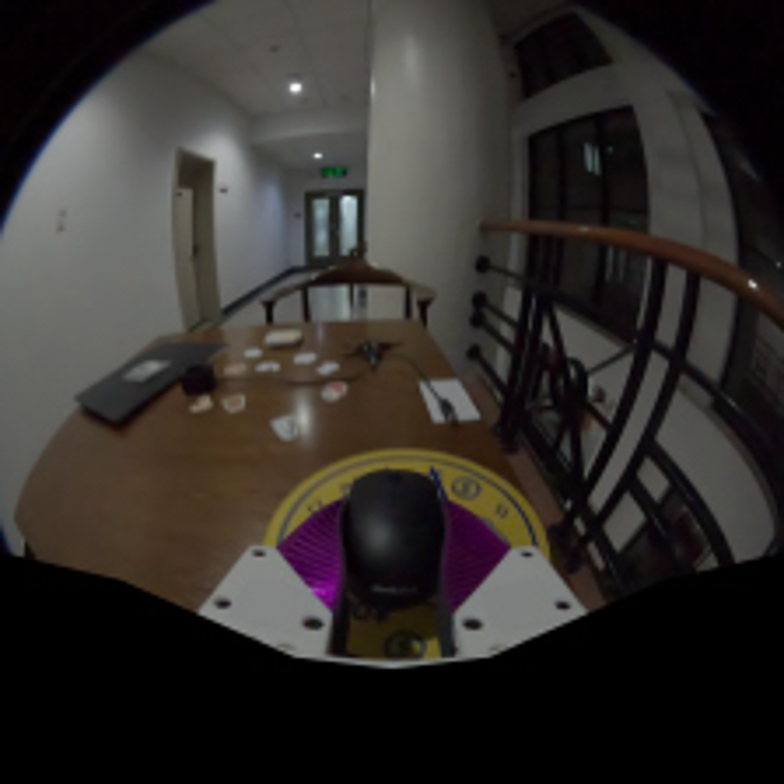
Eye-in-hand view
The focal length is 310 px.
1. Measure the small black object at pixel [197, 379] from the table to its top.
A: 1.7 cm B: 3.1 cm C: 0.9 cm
B: 3.1 cm
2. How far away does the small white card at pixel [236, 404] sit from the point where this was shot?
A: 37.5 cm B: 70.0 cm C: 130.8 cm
A: 37.5 cm
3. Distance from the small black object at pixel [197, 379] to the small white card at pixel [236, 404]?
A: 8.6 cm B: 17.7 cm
A: 8.6 cm
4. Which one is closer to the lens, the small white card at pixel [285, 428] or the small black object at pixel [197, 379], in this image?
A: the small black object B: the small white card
B: the small white card
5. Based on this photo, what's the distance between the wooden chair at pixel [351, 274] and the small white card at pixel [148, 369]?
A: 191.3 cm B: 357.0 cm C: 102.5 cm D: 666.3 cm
C: 102.5 cm
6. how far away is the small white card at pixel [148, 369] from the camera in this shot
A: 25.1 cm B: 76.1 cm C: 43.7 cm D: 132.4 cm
C: 43.7 cm
